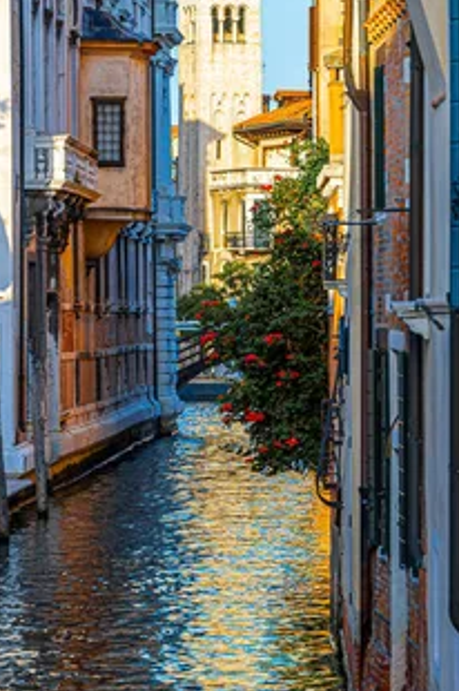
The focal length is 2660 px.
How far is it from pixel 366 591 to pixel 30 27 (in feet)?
74.2

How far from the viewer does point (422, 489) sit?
1487cm

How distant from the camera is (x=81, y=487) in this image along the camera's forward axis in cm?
4162

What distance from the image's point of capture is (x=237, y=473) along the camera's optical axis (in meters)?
43.4

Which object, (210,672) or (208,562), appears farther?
(208,562)

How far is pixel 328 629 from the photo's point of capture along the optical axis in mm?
23612

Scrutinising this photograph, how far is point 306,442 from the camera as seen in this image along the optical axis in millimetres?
26717

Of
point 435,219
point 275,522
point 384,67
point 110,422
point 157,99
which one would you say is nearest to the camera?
point 435,219

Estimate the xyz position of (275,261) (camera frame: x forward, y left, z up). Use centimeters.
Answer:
(2794, -48, 88)

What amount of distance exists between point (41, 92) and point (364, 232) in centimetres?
2266

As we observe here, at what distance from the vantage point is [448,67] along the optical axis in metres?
11.8

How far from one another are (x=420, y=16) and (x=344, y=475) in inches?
342

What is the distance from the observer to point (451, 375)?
40.1 ft

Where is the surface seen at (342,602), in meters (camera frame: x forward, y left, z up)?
(21.82, -0.92, -2.10)

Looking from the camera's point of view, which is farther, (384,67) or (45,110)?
(45,110)

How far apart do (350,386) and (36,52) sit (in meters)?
21.5

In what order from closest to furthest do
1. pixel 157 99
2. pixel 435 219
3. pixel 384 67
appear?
pixel 435 219 < pixel 384 67 < pixel 157 99

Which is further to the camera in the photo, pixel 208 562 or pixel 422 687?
pixel 208 562

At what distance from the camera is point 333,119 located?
1164 inches

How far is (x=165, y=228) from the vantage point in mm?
61737

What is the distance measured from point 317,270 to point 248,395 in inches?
68.0

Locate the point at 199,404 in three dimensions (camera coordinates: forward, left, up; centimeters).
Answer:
(7392, 83, -164)

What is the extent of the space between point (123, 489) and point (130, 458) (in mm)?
8694
